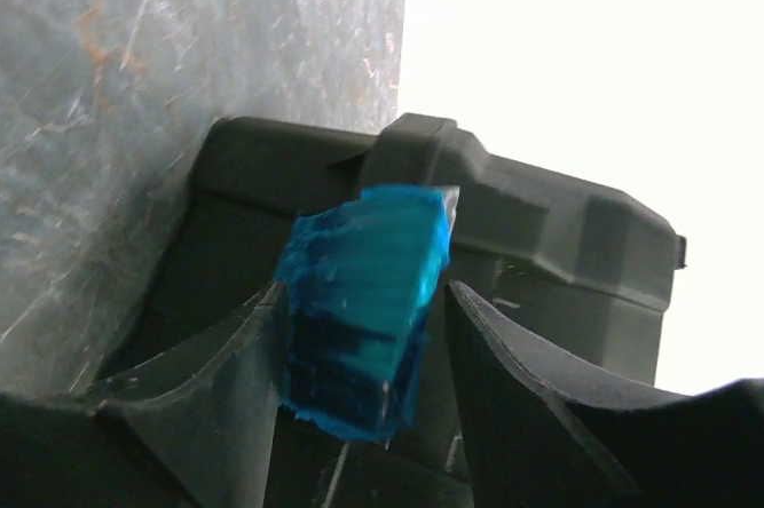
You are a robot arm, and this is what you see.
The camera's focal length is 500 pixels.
<question>In a top-bottom mirrored copy of this photo, which side shows the toolbox near (552, 222), right or left?
[A] right [B] left</question>
<answer>[A] right</answer>
<question>Which half of the photo, right or left, would you crop off to get rid of the part of the toolbox near (552, 222)?
[A] right [B] left</question>
<answer>[A] right</answer>
